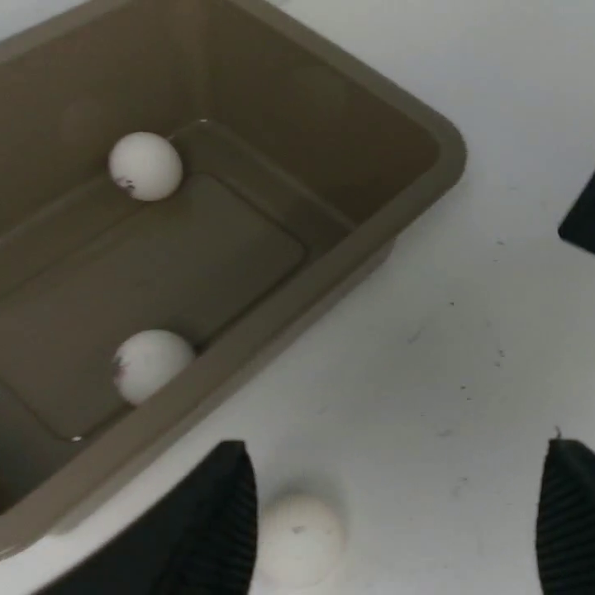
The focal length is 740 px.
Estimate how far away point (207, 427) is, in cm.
37.9
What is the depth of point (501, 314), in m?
0.438
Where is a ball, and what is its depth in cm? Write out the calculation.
Location: (144, 158)
Edges: (125, 190), (167, 141)
Span in pixels = √((167 - 125)² + (190 - 141)²) = 65 px
Physical span ≈ 3.8 cm
Depth = focal length × physical span / span in pixels = 740 × 3.8 / 65 = 43.3 cm
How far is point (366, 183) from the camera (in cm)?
43.7
